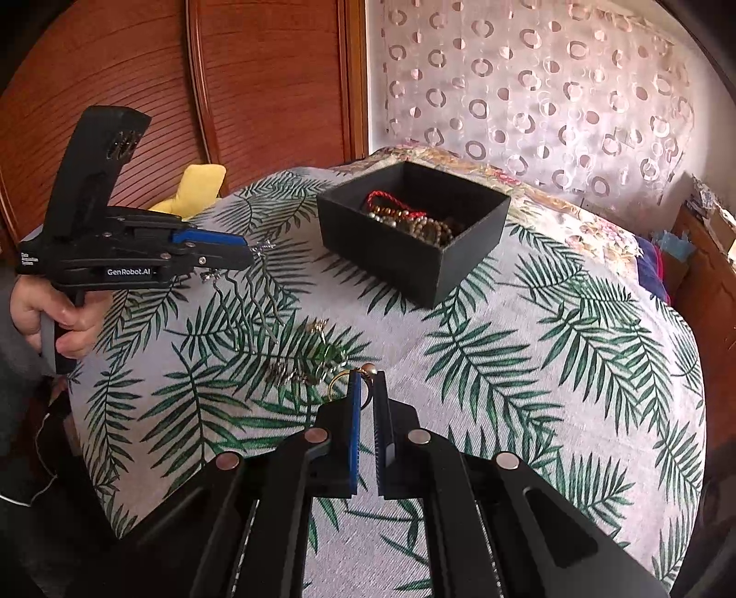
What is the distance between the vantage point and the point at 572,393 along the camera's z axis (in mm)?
151

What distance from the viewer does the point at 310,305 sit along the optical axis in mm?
219

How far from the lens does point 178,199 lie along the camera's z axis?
0.503 m

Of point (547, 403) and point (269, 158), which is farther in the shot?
point (269, 158)

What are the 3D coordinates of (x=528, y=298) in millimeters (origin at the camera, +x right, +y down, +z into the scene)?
(137, -10, 213)

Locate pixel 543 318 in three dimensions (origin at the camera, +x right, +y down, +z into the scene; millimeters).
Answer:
(143, 6, 198)

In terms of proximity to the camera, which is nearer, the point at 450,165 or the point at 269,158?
the point at 269,158

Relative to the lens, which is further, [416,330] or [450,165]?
[450,165]

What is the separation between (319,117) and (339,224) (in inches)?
43.52

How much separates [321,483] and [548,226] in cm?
110.6

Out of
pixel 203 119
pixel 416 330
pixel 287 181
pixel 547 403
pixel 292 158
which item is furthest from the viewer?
pixel 292 158

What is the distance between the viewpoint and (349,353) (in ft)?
0.614

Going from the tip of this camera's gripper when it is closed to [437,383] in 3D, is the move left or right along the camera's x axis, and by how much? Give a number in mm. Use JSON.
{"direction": "right", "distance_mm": 43}

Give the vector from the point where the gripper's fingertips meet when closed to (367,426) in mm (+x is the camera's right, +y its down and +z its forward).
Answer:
(0, 30, 24)

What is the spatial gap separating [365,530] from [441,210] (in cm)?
28.4

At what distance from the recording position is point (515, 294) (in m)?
0.217

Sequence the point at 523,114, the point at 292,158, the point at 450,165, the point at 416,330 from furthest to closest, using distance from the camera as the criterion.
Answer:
1. the point at 523,114
2. the point at 450,165
3. the point at 292,158
4. the point at 416,330

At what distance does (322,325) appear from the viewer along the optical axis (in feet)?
0.662

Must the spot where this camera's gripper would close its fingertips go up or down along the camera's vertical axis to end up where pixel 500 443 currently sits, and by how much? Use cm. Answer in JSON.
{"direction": "down", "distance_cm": 4.0}

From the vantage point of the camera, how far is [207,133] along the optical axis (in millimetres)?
662

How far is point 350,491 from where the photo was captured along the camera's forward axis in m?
0.066

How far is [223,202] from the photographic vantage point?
1.232 ft

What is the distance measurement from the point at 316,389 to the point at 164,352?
0.138m

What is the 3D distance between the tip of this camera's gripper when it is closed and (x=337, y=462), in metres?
0.059

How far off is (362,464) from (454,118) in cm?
216.8

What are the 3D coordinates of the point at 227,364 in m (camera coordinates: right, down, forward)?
(-0.099, 0.038, 0.183)

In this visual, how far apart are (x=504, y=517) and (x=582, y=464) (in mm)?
126
